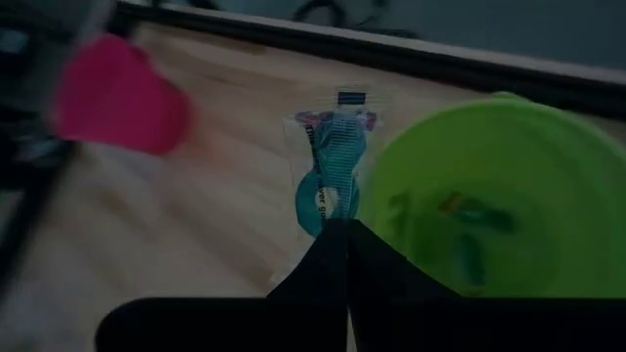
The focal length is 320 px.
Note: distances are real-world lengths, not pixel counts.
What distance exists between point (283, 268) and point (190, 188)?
0.18 metres

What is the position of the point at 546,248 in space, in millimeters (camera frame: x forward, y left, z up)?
(236, -173, -54)

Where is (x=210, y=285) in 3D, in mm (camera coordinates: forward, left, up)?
(374, 124, -127)

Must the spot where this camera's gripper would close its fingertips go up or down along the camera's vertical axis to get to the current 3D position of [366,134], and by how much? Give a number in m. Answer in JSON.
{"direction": "up", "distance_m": 0.036}

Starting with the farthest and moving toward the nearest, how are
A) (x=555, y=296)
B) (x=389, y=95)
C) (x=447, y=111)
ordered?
(x=389, y=95)
(x=555, y=296)
(x=447, y=111)

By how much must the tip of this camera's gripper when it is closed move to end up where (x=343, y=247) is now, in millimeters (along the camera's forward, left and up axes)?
(-29, 4, 1)

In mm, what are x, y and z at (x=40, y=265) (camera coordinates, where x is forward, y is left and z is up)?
(547, 480, -153)

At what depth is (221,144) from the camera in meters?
0.42

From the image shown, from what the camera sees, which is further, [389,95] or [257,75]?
[257,75]

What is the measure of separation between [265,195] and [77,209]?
391mm

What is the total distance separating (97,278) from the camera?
0.47 metres

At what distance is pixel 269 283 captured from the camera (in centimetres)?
34.0

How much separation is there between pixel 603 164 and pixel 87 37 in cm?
85.6

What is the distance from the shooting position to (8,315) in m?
0.55

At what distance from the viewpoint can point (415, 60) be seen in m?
0.32

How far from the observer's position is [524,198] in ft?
0.80

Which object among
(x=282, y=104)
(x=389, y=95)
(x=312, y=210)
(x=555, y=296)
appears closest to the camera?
(x=312, y=210)

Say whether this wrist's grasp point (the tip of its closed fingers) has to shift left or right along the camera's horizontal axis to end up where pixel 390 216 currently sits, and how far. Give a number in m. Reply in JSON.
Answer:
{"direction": "right", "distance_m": 0.042}

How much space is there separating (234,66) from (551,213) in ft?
1.34

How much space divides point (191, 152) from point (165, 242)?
12.7 cm

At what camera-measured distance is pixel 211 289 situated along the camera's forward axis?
0.37 meters

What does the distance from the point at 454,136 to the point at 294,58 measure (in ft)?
0.88

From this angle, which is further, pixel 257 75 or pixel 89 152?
pixel 89 152

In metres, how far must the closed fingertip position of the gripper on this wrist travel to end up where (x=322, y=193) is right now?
0.02

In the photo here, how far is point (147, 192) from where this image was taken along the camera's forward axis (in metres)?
0.47

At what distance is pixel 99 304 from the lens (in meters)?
0.46
